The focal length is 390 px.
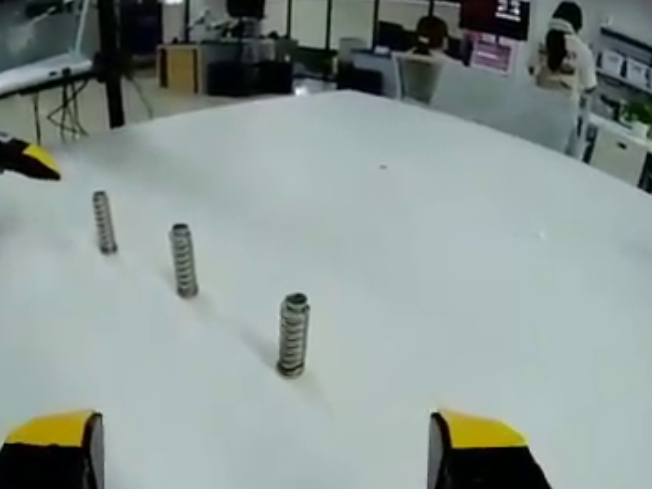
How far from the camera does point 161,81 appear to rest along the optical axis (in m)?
4.976

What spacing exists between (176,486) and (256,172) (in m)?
0.430

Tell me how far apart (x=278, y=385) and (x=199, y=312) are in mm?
86

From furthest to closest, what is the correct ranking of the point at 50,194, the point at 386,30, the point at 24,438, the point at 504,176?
1. the point at 386,30
2. the point at 504,176
3. the point at 50,194
4. the point at 24,438

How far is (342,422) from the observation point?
0.665 feet

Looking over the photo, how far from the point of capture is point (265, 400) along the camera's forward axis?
20.9cm

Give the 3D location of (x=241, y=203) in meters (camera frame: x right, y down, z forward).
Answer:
(-0.095, -0.047, 0.433)

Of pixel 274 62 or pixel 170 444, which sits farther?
pixel 274 62

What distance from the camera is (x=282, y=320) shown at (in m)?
0.209

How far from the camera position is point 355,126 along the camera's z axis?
81.7cm

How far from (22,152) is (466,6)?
4.165 meters

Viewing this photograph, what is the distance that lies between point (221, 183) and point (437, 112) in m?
0.883

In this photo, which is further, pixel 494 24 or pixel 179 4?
pixel 179 4

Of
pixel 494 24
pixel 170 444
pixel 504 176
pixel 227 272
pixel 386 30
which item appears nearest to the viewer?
pixel 170 444

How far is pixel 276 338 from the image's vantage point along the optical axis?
0.839 ft

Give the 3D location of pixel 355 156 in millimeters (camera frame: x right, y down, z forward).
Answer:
(51, -145, 628)

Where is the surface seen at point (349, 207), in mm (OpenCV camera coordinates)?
(28, -43, 451)

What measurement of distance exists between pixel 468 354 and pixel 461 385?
0.032 metres

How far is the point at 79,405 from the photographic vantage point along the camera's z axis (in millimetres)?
179

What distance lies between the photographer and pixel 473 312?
0.992 ft

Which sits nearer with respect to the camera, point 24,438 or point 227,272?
point 24,438

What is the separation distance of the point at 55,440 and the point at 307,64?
5.570 m

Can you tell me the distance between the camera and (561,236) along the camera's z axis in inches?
18.18
